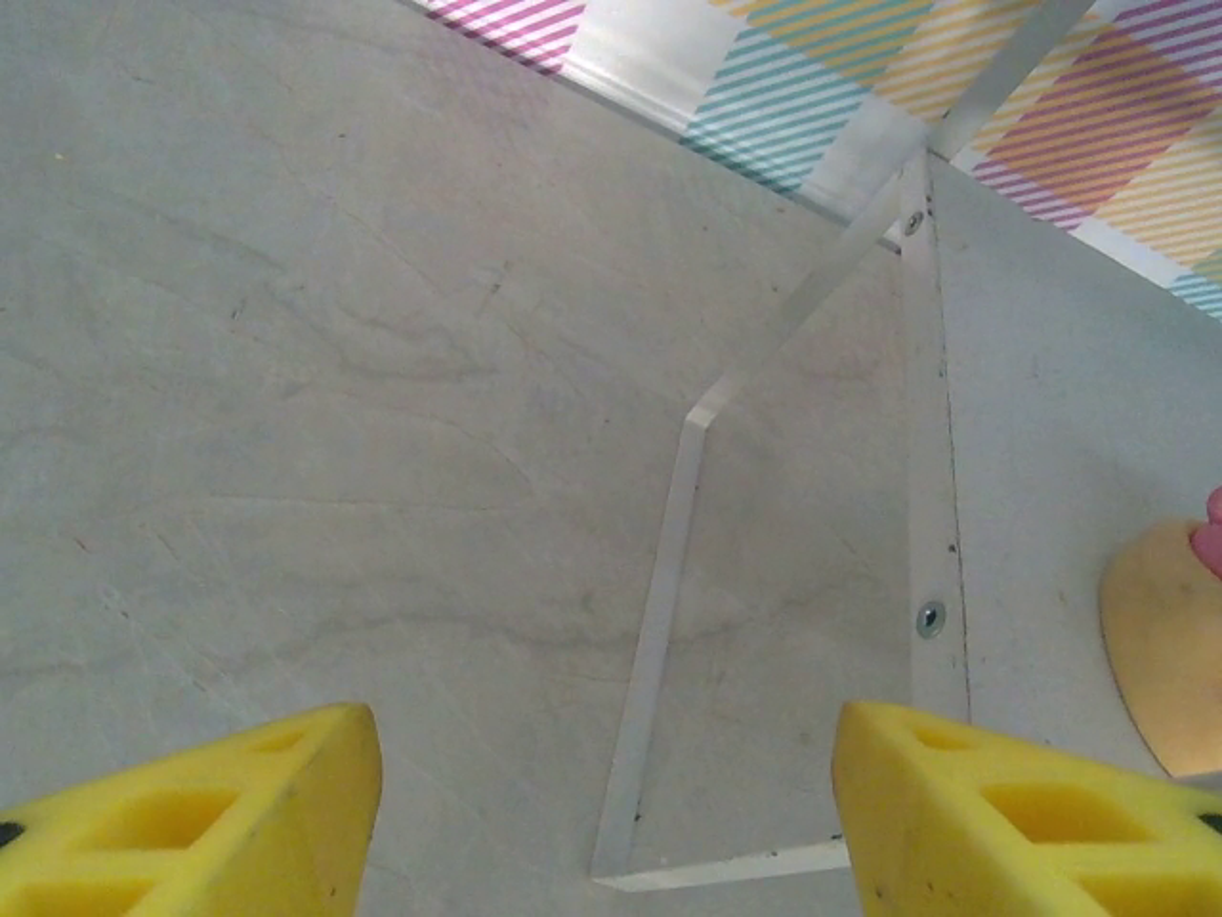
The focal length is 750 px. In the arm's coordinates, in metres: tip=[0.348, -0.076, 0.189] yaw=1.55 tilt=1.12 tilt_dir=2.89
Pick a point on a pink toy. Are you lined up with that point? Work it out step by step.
Pink toy: at (1207, 539)
Spot straight below the gripper: (368, 884)
Gap right in the picture ≈ 0.122 m
Gap up in the picture ≈ 0.046 m
Picture right, in the arm's axes = (cos(yaw), sin(yaw)) = (cos(1.55), sin(1.55)) = (0.021, 1.000)
Picture up, in the arm's axes = (-sin(yaw), cos(yaw)) = (-1.000, 0.021)
Move = gap right · picture right + gap up · picture up = 0.122 · (0.021, 1.000) + 0.046 · (-1.000, 0.021) = (-0.043, 0.123) m
New position = tip + move = (0.348, -0.076) + (-0.043, 0.123) = (0.305, 0.047) m
Length of the move = √((-0.043)² + 0.123²) = 0.130 m
Lined up (within 0.02 m)? 0.130 ≥ 0.02, so no
